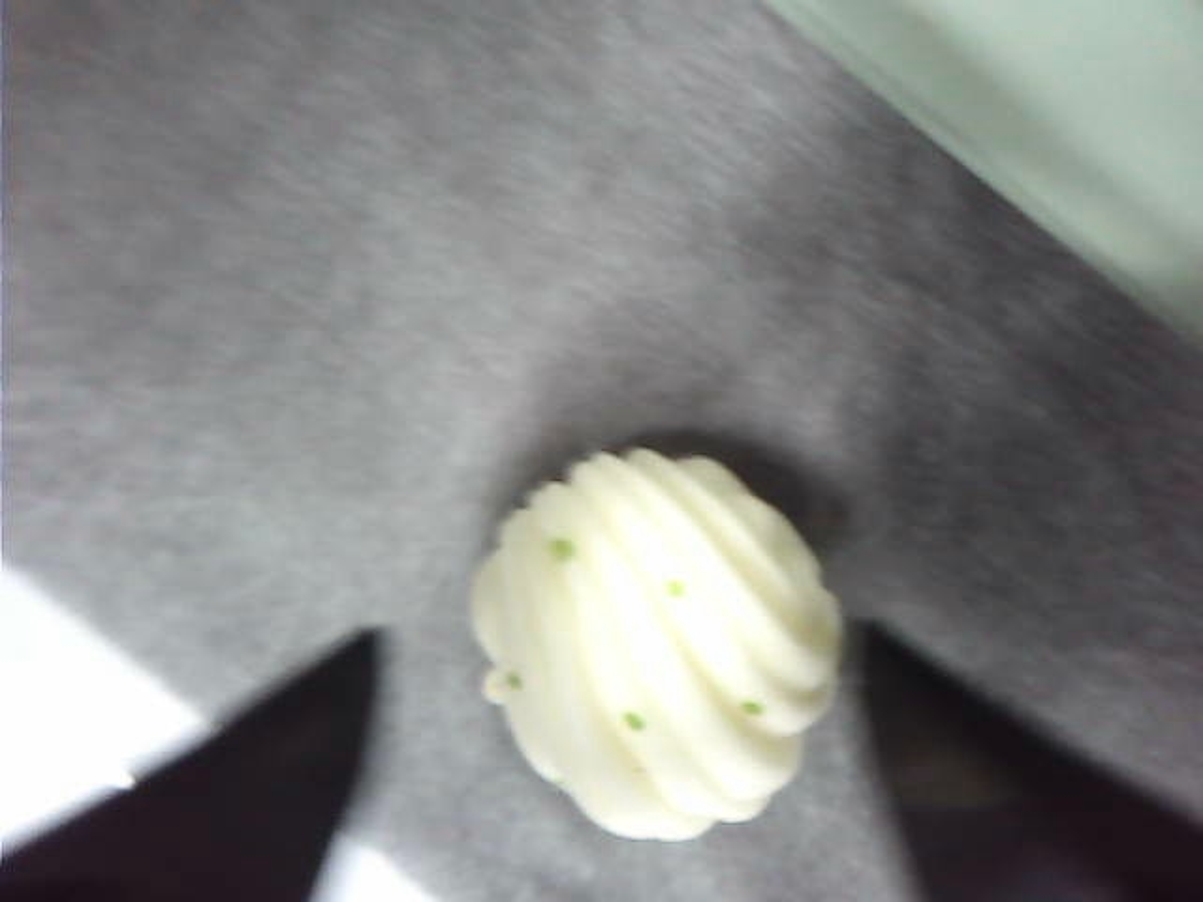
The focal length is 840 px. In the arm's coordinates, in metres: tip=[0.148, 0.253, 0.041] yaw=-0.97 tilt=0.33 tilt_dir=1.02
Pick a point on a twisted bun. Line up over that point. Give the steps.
Twisted bun: pixel (655, 639)
Going straight down, the gripper lands at: (623, 651)
Gap right in the image ≈ 0.004 m
Gap up in the image ≈ 0.004 m
Image right, in the arm's axes = (cos(yaw), sin(yaw)) = (cos(-0.97), sin(-0.97)) = (0.565, -0.825)
Image up, in the arm's axes = (-sin(yaw), cos(yaw)) = (0.825, 0.565)
Move = gap right × image right + gap up × image up = 0.004 × (0.565, -0.825) + 0.004 × (0.825, 0.565) = (0.006, -0.001) m
New position = tip + move = (0.148, 0.253) + (0.006, -0.001) = (0.154, 0.252) m
Distance to move = √(0.006² + (-0.001)²) = 0.006 m
Lined up before moving (within 0.02 m)? 0.006 < 0.02, so yes
